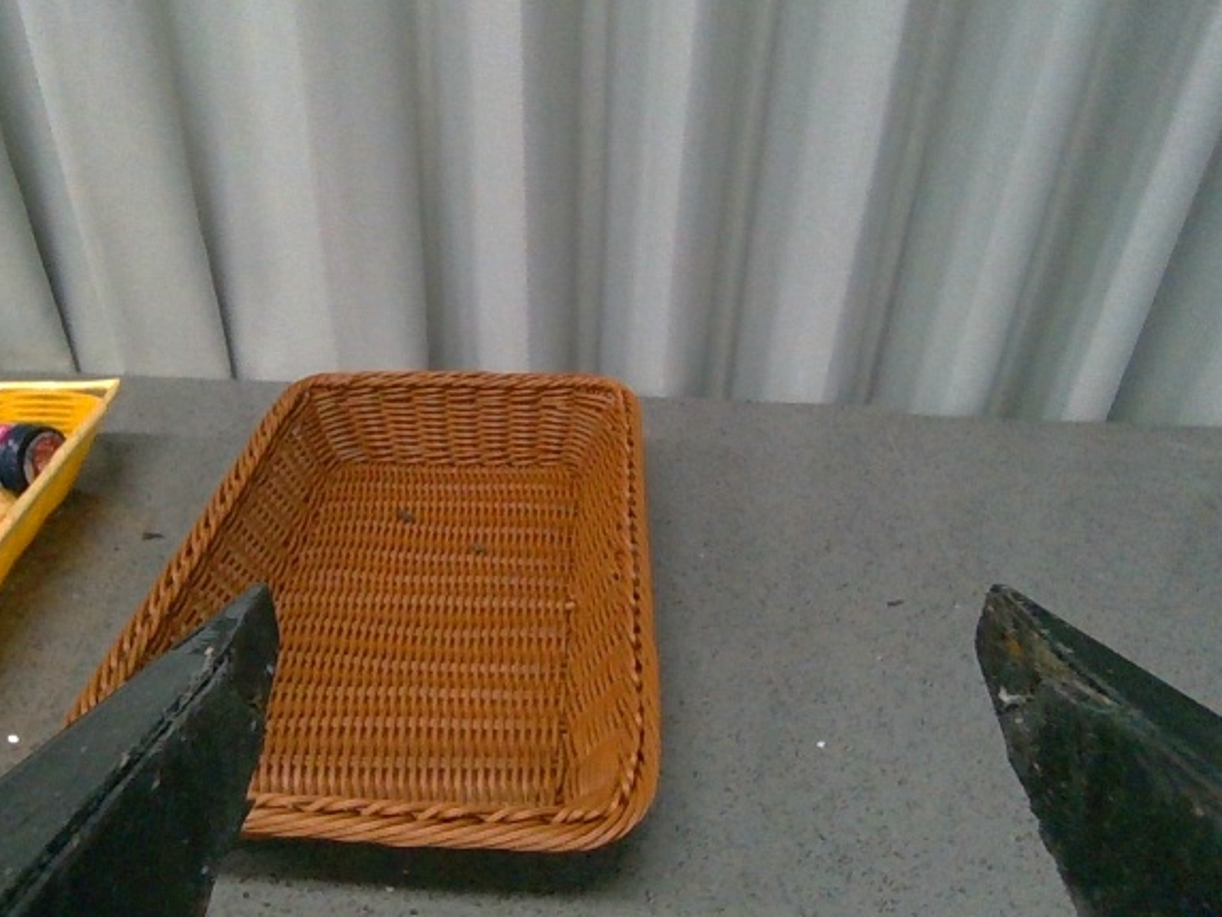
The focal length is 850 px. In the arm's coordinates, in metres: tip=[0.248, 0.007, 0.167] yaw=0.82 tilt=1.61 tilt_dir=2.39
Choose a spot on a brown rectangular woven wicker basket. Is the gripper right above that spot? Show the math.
Brown rectangular woven wicker basket: at (431, 598)
Where the gripper would land: below the picture
Error right in the picture ≈ -0.079 m
Error up in the picture ≈ 0.303 m
Picture right, in the arm's axes = (cos(yaw), sin(yaw)) = (cos(0.82), sin(0.82)) = (0.682, 0.731)
Picture up, in the arm's axes = (-sin(yaw), cos(yaw)) = (-0.731, 0.682)
Move = error right × picture right + error up × picture up = -0.079 × (0.682, 0.731) + 0.303 × (-0.731, 0.682) = (-0.275, 0.149) m
New position = tip + move = (0.248, 0.007) + (-0.275, 0.149) = (-0.027, 0.156) m
Distance to move = √((-0.275)² + 0.149²) = 0.313 m
Lined up (within 0.02 m)? 0.313 ≥ 0.02, so no
